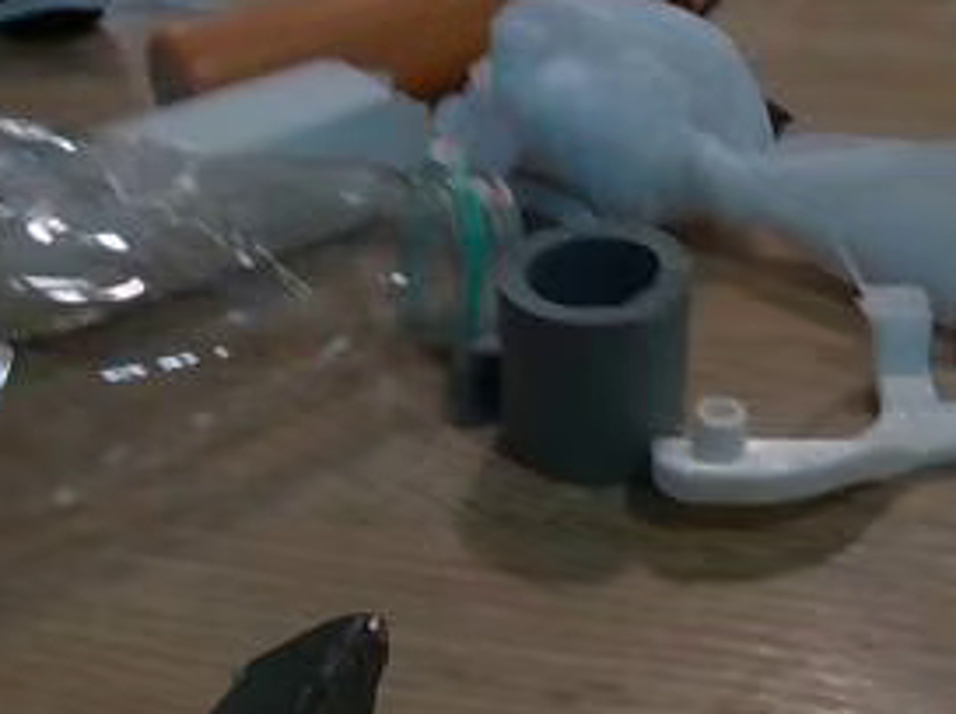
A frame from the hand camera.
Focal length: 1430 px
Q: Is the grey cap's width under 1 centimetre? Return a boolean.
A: false
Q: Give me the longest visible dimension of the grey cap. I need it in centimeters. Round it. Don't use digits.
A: four centimetres
